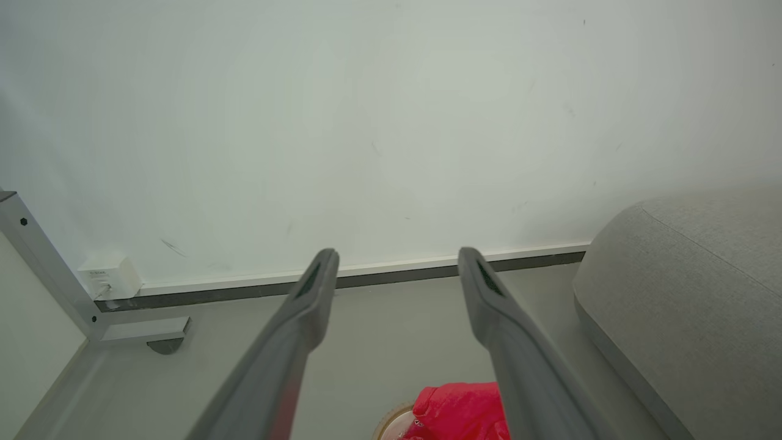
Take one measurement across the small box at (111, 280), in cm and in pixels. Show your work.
Real size: about 11.0 cm
Opposite edges: (99, 255), (120, 298)
Size in pixels = sqrt((120 - 99)^2 + (298 - 255)^2) = 48 px
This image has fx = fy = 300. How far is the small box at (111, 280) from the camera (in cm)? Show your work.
Distance = focal length * real size / size in pixels = 300 * 11.0 / 48 = 68.8 cm
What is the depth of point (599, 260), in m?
0.57
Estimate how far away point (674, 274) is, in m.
0.43
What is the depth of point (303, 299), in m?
0.09
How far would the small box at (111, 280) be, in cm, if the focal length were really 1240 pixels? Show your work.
Distance = focal length * real size / size in pixels = 1240 * 11.0 / 48 = 284.2 cm
